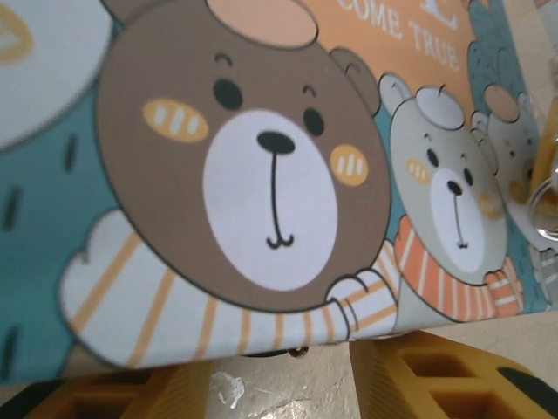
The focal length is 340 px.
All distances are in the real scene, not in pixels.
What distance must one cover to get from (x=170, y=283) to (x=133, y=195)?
0.01 m

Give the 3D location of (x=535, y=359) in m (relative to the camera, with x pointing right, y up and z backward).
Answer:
(0.171, -0.100, -0.221)

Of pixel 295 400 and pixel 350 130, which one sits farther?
pixel 295 400

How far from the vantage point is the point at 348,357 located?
13.9cm

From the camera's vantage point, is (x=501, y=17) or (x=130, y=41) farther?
(x=501, y=17)

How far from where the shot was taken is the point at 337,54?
64mm

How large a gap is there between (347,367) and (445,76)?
0.11 m

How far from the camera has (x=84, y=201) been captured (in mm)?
36

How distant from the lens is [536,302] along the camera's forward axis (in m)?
0.08

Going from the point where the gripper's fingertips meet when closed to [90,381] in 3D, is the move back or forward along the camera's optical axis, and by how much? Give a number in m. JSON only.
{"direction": "back", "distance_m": 0.032}

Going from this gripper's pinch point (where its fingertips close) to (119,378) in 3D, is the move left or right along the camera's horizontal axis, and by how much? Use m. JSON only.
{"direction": "left", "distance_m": 0.031}

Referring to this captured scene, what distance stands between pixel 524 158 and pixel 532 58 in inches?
15.40

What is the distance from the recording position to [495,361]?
65mm

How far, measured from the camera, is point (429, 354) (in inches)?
2.79

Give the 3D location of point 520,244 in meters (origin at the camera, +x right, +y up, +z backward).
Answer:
(0.061, -0.009, -0.084)

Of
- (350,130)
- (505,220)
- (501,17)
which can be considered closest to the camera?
(350,130)

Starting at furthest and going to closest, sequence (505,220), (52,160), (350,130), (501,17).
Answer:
1. (501,17)
2. (505,220)
3. (350,130)
4. (52,160)

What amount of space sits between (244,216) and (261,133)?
1.3 cm

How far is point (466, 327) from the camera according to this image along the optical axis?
0.618 feet

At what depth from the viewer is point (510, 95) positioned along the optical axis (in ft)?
0.34

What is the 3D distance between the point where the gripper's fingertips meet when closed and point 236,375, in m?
0.03

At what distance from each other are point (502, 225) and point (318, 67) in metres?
0.06

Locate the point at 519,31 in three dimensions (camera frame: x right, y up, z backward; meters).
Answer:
(0.276, 0.198, -0.381)

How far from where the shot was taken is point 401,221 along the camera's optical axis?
61mm

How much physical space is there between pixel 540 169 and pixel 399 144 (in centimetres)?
3.3

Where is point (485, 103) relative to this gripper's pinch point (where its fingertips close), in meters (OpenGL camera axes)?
(0.058, 0.063, 0.000)
